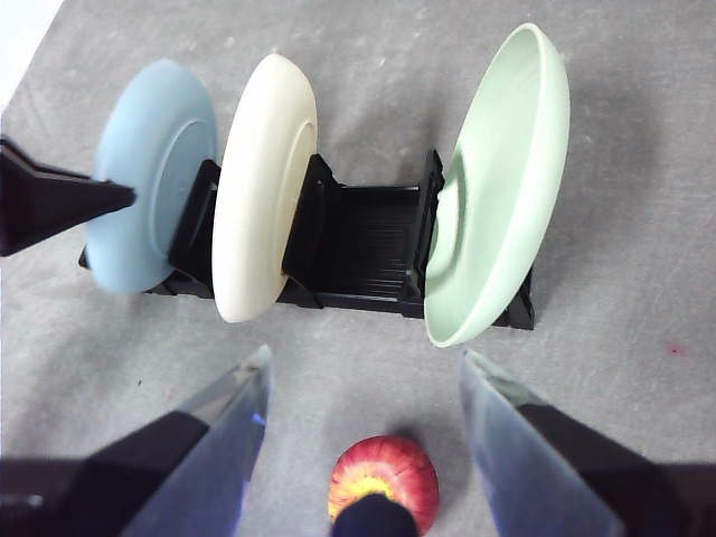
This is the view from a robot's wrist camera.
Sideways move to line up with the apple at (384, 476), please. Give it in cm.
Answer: The lateral shift required before the jaws line up with the apple at (384, 476) is 1.1cm right.
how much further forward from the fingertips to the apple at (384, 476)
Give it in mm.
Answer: Only counting the approach direction, the apple at (384, 476) is forward of the fingertip plane by 130mm.
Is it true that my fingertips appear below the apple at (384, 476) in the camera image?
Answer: No.
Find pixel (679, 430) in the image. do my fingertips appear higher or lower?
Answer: In the image, the fingertips appear higher than pixel (679, 430).
